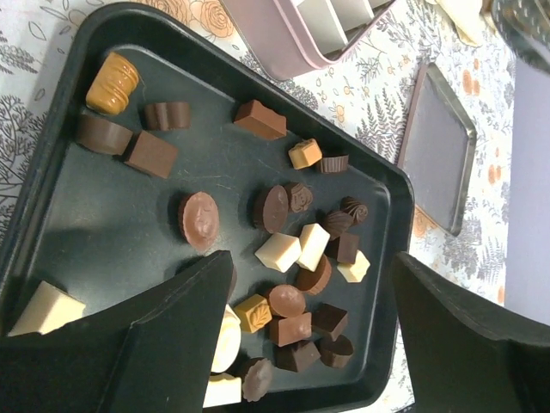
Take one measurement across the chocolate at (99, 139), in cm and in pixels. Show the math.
Actual span ≈ 1.8 cm
Edges: (95, 151), (108, 120)
Apparent span = √((108 − 95)² + (151 − 120)²) = 34 px
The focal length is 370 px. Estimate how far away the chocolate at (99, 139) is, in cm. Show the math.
Distance = focal length × actual span ÷ apparent span = 370 × 1.8 ÷ 34 = 19.6 cm
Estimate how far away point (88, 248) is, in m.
0.202
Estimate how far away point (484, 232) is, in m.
0.653
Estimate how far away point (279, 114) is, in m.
0.287
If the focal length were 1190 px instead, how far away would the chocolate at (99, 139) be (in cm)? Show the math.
Distance = focal length × actual span ÷ apparent span = 1190 × 1.8 ÷ 34 = 63.0 cm
